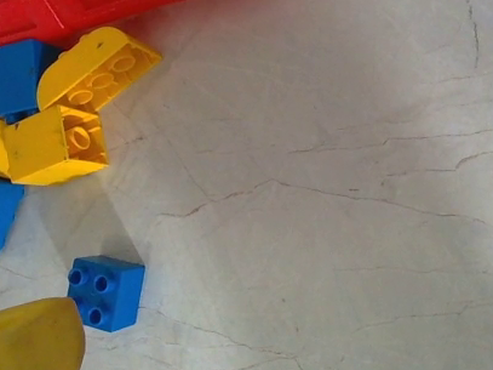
### Is it true that the yellow lego located at <92, 73> is anywhere but the left half of the image?
no

### If this photo were rotated a quarter turn anticlockwise, which part would the yellow lego located at <92, 73> end up in, bottom or top?
bottom

